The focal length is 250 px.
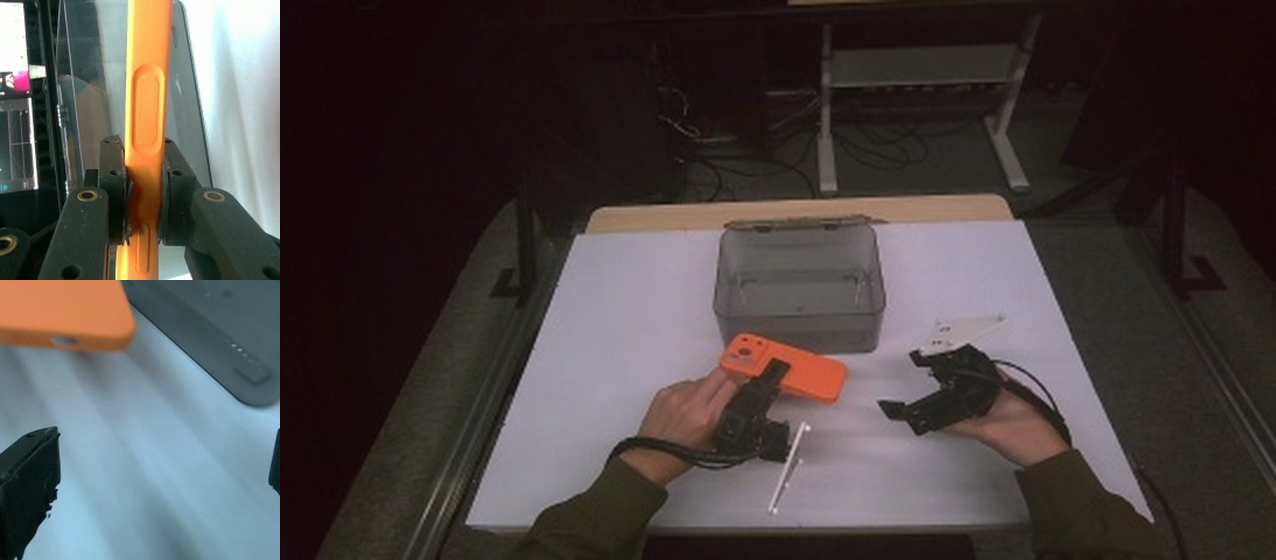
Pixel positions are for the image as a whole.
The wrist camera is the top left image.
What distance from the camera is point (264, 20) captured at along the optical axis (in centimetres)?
14.8

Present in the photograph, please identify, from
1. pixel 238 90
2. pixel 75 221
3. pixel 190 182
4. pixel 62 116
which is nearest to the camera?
pixel 75 221

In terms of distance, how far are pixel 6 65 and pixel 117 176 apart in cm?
194.3

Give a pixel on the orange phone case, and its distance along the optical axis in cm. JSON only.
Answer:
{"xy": [147, 111], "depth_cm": 8.2}

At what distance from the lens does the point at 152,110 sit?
8.2 centimetres

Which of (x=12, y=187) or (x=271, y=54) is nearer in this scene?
(x=271, y=54)

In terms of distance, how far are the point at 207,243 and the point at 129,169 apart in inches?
1.27

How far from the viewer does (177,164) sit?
88mm

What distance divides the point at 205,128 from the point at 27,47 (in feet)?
6.205

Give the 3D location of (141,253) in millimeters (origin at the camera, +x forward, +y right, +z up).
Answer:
(84, 0, -38)

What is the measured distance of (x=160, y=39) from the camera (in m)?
0.079

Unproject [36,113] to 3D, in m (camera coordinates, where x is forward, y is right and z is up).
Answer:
(1.794, -0.761, 0.193)

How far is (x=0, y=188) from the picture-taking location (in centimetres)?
161.7

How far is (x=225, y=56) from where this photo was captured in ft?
0.584

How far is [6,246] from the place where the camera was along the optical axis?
0.189 ft

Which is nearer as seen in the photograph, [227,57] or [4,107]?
[227,57]

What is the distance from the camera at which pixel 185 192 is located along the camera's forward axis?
0.270 feet

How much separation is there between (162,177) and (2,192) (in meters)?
1.825
